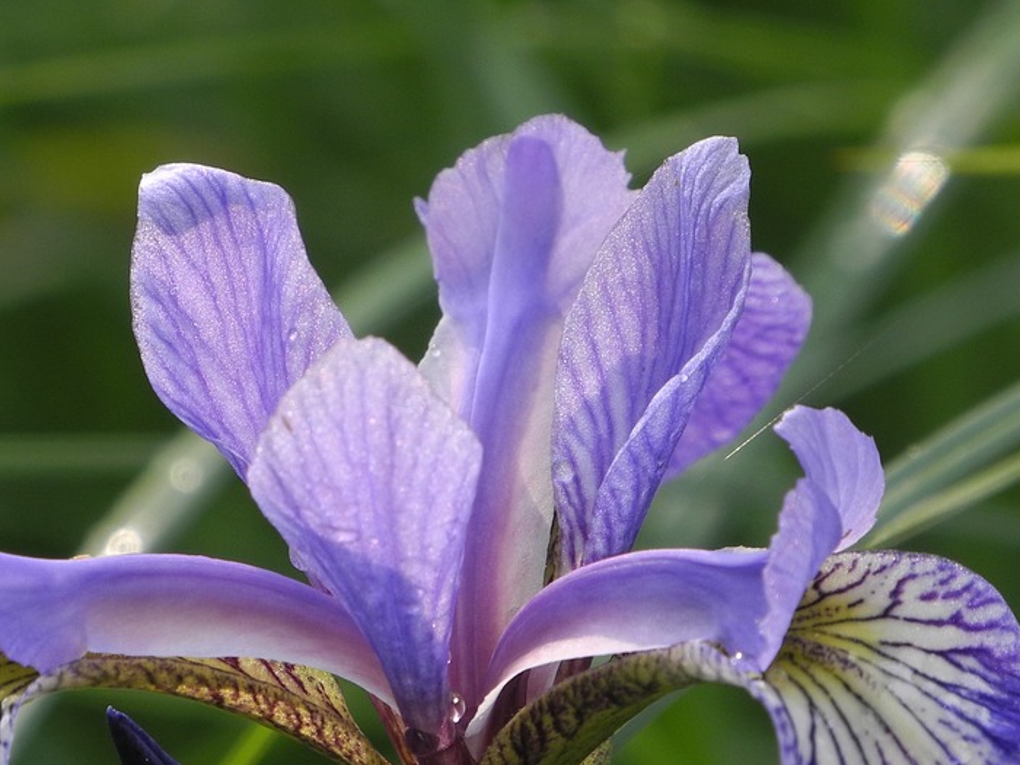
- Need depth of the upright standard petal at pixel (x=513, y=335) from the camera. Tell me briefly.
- The depth is 15.5 cm.
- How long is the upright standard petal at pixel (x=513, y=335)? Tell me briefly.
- Best guess, 2.9 cm.
